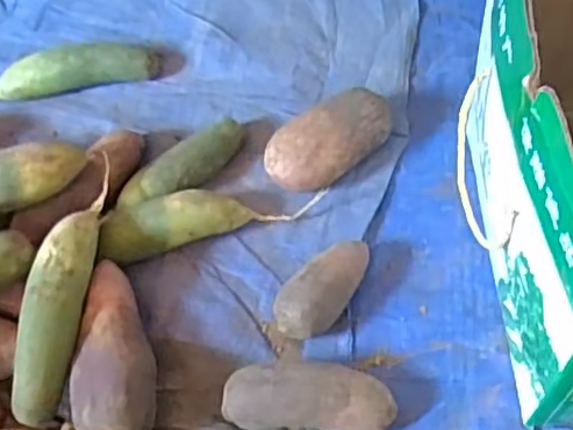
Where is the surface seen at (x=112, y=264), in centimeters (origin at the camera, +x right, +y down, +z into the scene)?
(-17.7, 5.0, 73.5)

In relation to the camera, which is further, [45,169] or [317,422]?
[45,169]

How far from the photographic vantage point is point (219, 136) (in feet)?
2.597

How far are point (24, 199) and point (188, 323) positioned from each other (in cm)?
20.5

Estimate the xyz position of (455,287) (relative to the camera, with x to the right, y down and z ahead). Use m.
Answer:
(0.174, 0.075, 0.729)

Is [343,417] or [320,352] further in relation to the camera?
[320,352]

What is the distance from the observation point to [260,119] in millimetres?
832

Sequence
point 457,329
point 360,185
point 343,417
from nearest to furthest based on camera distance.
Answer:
point 343,417 < point 457,329 < point 360,185

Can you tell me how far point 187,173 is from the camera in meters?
0.780

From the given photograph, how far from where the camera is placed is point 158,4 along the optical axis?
0.932 metres

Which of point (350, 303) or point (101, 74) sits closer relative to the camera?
point (350, 303)

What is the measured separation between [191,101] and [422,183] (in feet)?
0.976

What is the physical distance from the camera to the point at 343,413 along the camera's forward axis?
0.643 m

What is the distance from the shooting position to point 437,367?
696 mm

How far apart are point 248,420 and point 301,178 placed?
0.829ft

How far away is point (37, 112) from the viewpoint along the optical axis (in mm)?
886

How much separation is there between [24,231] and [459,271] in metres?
0.451

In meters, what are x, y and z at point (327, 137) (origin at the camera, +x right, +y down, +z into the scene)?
(0.043, -0.081, 0.745)

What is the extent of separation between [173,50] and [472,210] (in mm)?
451

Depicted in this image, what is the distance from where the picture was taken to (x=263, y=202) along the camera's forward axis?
809mm

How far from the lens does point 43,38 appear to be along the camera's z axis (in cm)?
93.8

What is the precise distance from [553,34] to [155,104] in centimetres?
46.5

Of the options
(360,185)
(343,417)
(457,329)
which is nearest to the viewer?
(343,417)
